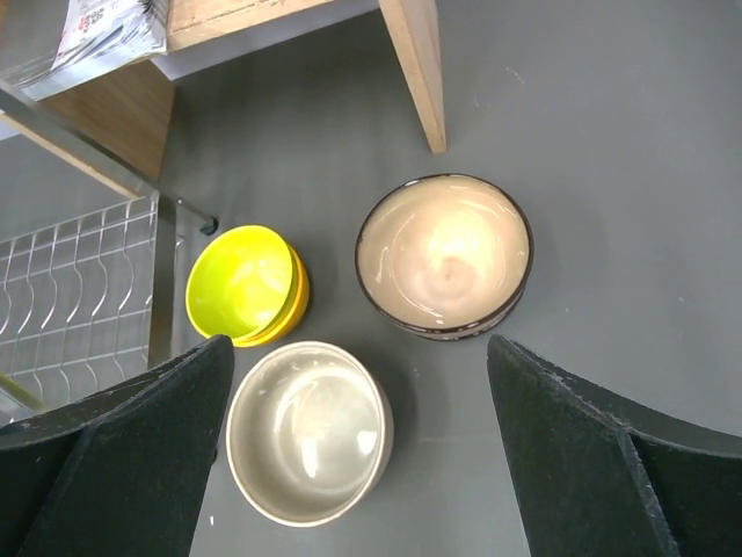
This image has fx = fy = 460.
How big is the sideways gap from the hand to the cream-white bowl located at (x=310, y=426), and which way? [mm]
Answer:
53 mm to the left.
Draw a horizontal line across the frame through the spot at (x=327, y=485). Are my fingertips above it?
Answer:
Yes.
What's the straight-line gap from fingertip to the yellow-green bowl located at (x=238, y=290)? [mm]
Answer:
336 mm.
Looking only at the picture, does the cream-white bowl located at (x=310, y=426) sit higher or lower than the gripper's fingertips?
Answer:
Lower.
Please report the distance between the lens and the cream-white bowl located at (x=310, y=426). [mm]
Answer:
425 mm.
